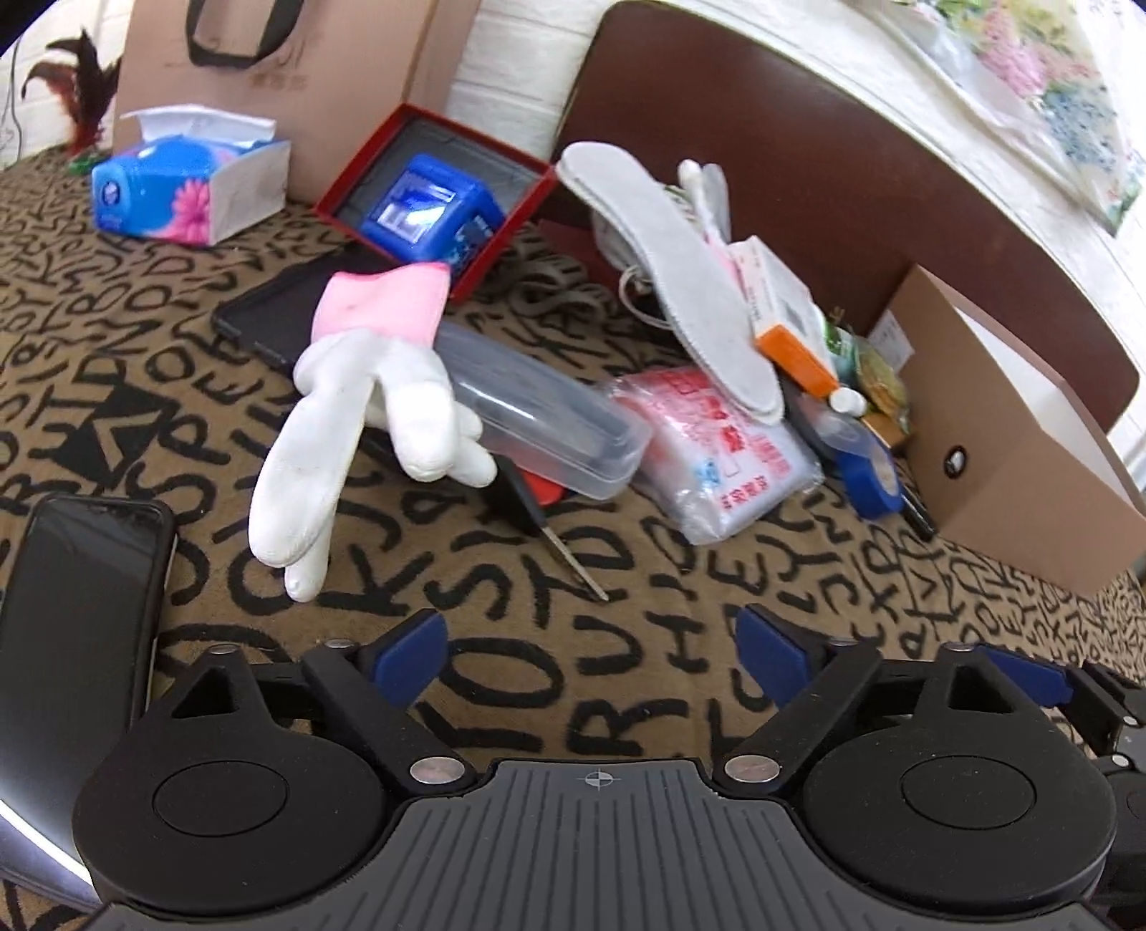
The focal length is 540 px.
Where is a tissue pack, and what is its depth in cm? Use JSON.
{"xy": [187, 187], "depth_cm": 22.6}
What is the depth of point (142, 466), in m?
0.156
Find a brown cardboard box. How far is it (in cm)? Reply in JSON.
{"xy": [1018, 459], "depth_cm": 27.7}
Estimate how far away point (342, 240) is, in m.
0.320
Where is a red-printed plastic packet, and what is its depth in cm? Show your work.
Position in the image: (717, 445)
Edge pixels: (662, 368), (755, 519)
Apparent size = √((755 - 662)² + (519 - 368)²) = 177 px
True size ≈ 8.8 cm
Distance from the camera = focal length × true size / apparent size = 540 × 8.8 / 177 = 26.8 cm
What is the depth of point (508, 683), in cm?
16.3
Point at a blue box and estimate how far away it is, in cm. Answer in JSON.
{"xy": [430, 208], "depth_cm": 24.2}
